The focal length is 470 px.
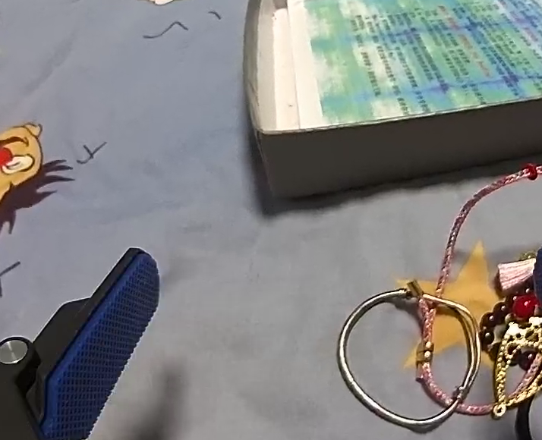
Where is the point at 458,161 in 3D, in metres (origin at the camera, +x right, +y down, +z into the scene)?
(0.077, -0.023, 0.181)

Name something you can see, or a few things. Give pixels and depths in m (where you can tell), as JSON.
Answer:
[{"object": "silver bangle", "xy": [400, 357]}, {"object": "grey shallow box", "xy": [506, 141], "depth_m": 0.174}, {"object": "pink cord bracelet", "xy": [480, 218]}]

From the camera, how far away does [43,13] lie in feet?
1.19

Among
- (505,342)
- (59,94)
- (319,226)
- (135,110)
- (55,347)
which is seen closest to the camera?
(55,347)

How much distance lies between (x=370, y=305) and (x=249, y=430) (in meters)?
0.06

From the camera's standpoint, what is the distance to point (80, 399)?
80mm

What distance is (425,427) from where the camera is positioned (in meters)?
0.14

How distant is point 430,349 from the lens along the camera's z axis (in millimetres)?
148

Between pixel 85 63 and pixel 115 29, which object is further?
pixel 115 29

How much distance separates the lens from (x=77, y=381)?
80 mm

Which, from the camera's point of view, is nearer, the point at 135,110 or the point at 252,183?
the point at 252,183

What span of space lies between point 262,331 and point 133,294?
0.06m

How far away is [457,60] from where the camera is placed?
0.24 meters

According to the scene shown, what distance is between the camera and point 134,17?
331 millimetres

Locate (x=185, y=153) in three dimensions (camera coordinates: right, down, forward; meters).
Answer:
(-0.042, -0.031, 0.227)

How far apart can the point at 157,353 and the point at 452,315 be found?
103 millimetres

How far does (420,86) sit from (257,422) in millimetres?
181

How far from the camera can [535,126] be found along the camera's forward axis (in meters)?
0.17
